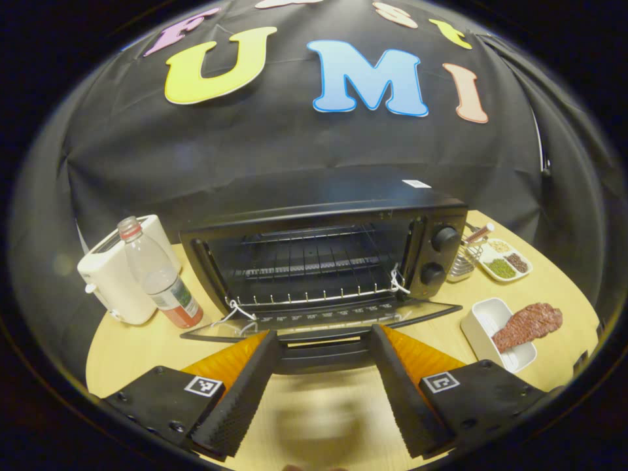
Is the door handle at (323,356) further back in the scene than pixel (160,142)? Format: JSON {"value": false}
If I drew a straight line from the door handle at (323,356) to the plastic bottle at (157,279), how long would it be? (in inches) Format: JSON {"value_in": 9.1}
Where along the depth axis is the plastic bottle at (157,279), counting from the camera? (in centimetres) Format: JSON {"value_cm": 21.5}
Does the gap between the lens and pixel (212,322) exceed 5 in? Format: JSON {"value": true}
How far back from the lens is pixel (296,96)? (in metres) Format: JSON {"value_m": 0.421}
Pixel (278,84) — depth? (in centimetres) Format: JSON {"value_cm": 39.5}
